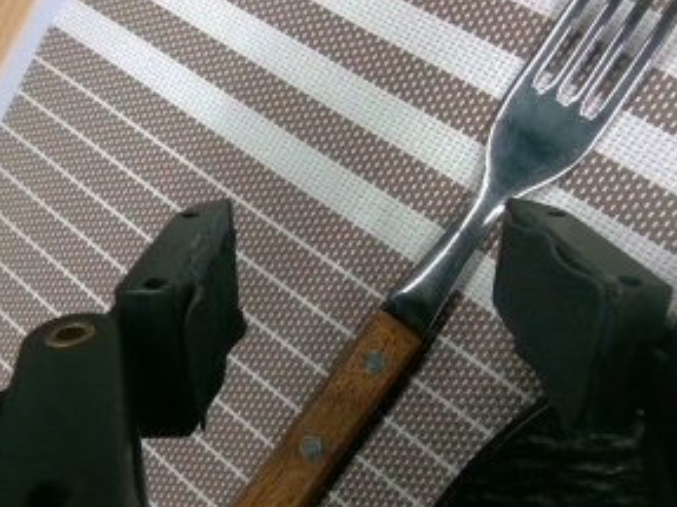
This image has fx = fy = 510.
depth of the spot at (258,43)
In centimeters, please. Digits only.
14.7
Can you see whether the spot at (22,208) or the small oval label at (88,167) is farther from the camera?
small oval label not found
Where in the image do you see the fork, and how far from the camera (in centimeters)?
(447,258), 12.7 cm
